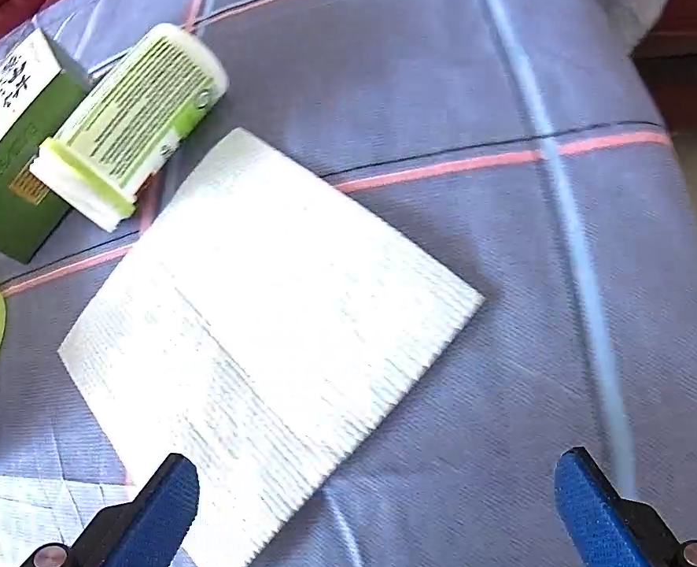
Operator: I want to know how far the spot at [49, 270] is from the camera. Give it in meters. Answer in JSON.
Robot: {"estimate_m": 0.222}
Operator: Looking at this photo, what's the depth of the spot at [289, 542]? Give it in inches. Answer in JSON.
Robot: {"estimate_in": 5.6}
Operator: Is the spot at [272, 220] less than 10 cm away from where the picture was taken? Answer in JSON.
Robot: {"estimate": false}
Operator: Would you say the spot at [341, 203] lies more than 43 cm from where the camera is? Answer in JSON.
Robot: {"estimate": false}
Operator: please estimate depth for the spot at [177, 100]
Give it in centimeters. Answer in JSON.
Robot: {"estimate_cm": 19.0}
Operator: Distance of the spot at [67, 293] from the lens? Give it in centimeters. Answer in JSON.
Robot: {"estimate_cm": 21.1}
